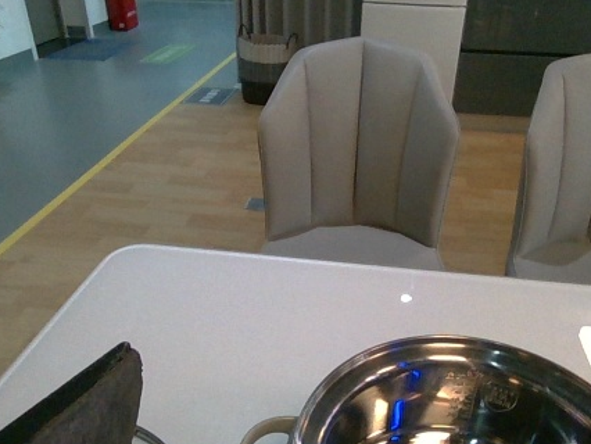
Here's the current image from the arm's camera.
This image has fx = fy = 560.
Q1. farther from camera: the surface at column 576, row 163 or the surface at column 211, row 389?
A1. surface at column 576, row 163

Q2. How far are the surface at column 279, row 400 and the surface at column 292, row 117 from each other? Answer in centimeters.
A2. 88.6

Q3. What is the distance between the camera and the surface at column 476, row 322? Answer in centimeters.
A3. 68.4

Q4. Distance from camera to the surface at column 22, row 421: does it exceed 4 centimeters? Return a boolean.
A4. true

